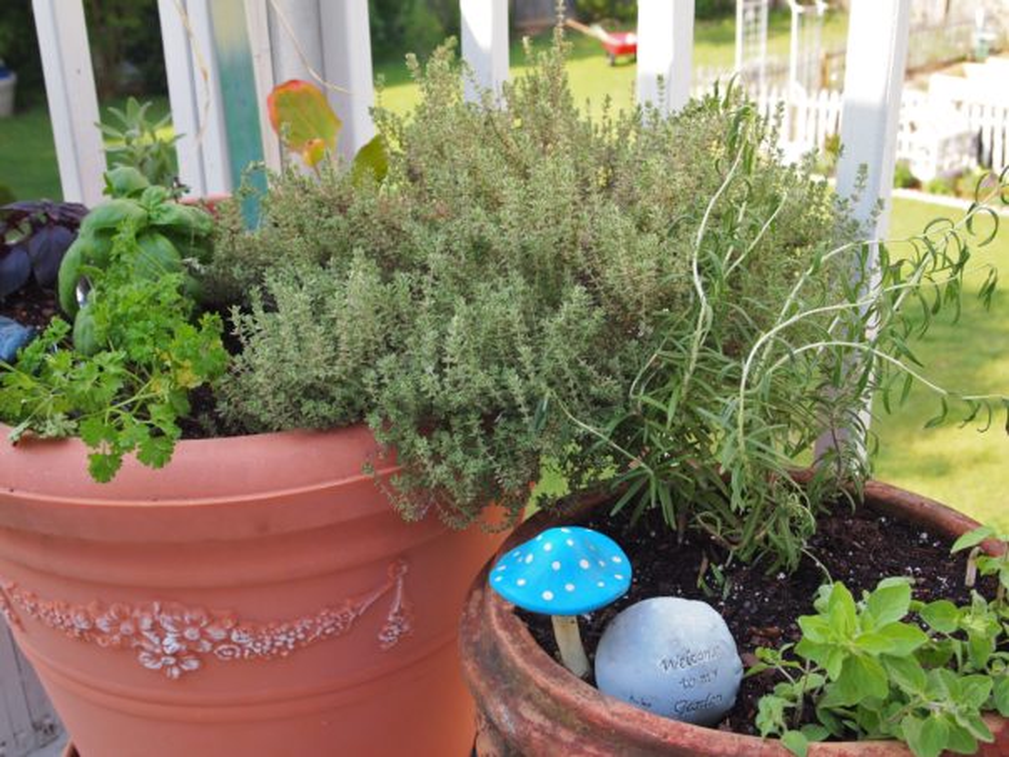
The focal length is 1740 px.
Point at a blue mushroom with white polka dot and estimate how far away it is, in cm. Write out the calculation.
Position in the image: (563, 582)
Opposite edges: (508, 552), (608, 604)
Size in the image = √((608 − 508)² + (604 − 552)²) = 113 px
Actual size ≈ 6.2 cm
Depth = focal length × actual size / size in the image = 1740 × 6.2 / 113 = 95.5 cm
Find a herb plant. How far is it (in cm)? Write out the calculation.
Position in the image: (498, 279)
Opposite edges: (223, 385), (824, 184)
Size in the image = √((824 − 223)² + (385 − 184)²) = 634 px
Actual size ≈ 40.3 cm
Depth = focal length × actual size / size in the image = 1740 × 40.3 / 634 = 110.6 cm
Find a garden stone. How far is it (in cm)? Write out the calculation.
Position in the image: (670, 660)
Opposite edges: (602, 637), (739, 684)
Size in the image = √((739 − 602)² + (684 − 637)²) = 145 px
Actual size ≈ 8.0 cm
Depth = focal length × actual size / size in the image = 1740 × 8.0 / 145 = 96.0 cm
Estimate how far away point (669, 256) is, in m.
1.08
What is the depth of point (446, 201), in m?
1.18
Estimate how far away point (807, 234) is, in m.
1.18
